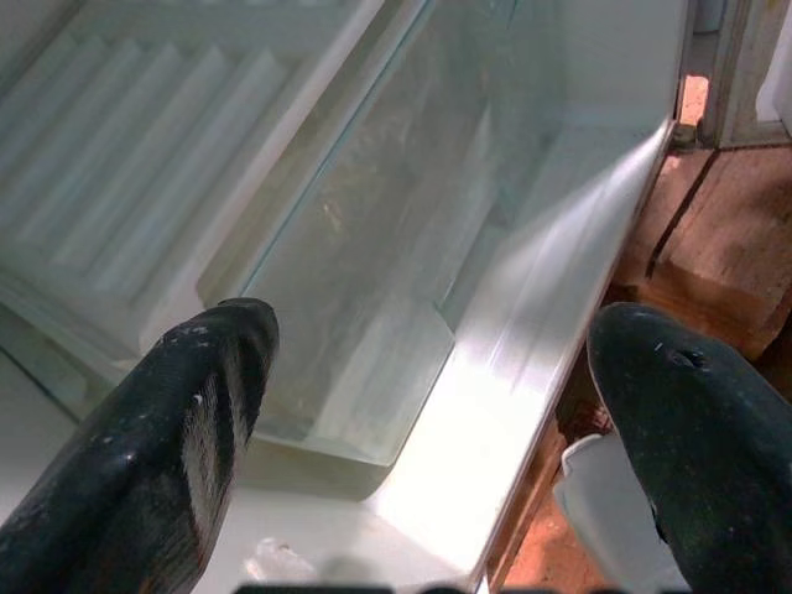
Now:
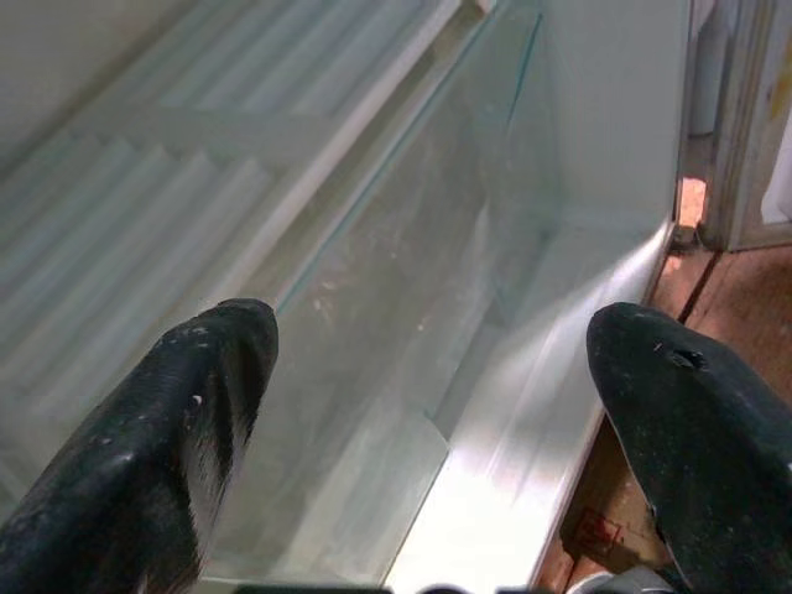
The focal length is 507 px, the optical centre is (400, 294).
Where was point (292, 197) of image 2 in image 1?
[310, 86]
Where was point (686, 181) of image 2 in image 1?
[689, 78]
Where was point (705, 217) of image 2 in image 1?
[705, 114]
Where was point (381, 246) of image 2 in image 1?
[390, 142]
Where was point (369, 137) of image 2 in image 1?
[378, 28]
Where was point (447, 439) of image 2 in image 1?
[453, 332]
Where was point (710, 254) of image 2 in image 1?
[709, 152]
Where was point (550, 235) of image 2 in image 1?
[551, 138]
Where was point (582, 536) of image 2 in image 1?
[575, 425]
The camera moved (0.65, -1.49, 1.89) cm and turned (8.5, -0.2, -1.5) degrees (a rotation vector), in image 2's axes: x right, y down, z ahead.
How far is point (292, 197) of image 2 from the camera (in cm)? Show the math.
Match in image 1: (310, 86)
Lens distortion: small
Corrected for the turn = (310, 86) rotated by (-8.5, 0.2, 1.5) degrees = (320, 167)
Shift in y = 167 - 197 = -30 px
Pixels from centre = 167 - 294 = -127 px
Depth = (focal length * move down - pixels from centre * move ahead) / shift = (507 * (-1.49) - (-127) * 1.89) / (-30) = (-755.43 - (-240.03)) / (-30) = -515.4 / (-30) = 17.2 cm
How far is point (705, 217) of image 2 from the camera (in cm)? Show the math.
Match in image 1: (705, 114)
Lens distortion: small
Corrected for the turn = (705, 114) rotated by (-8.5, 0.2, 1.5) degrees = (699, 202)
Shift in y = 202 - 217 = -15 px
Pixels from centre = 202 - 294 = -92 px
Depth = (focal length * move down - pixels from centre * move ahead) / shift = (507 * (-1.49) - (-92) * 1.89) / (-15) = (-755.43 - (-173.88)) / (-15) = -581.55 / (-15) = 38.8 cm
